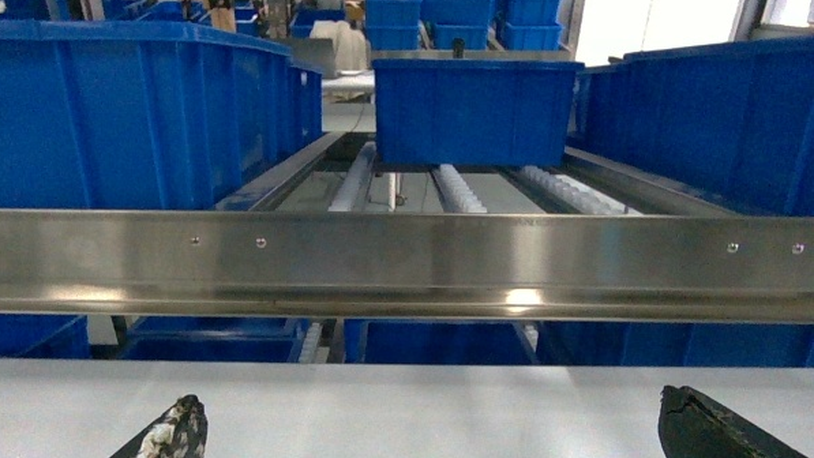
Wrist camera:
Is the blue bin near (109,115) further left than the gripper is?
yes

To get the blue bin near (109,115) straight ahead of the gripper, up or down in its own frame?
It's down.

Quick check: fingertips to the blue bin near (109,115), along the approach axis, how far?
37.5 cm or so.

